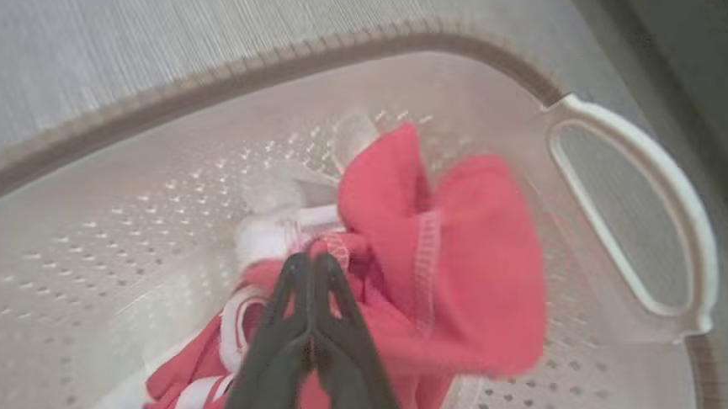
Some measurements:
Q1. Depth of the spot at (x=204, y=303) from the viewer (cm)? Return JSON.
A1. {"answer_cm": 25}

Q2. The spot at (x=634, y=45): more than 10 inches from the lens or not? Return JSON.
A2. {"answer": true}

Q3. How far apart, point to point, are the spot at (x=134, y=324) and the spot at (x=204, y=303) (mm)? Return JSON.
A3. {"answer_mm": 42}

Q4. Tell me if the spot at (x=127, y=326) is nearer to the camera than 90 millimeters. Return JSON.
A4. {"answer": false}

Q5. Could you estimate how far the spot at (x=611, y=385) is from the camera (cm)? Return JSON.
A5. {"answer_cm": 20}

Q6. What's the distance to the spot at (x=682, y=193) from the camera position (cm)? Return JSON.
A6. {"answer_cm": 16}

